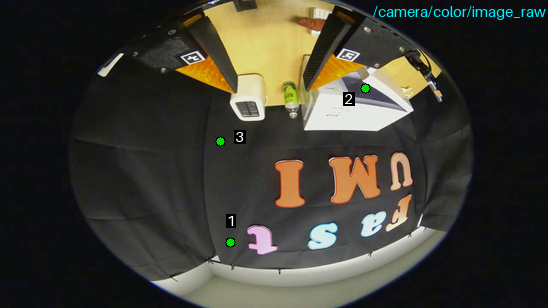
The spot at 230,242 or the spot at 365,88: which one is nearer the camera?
It's the spot at 365,88.
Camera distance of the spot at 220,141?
Somewhere near 872 mm.
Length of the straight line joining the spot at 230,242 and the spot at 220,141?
About 848 mm, straight-line.
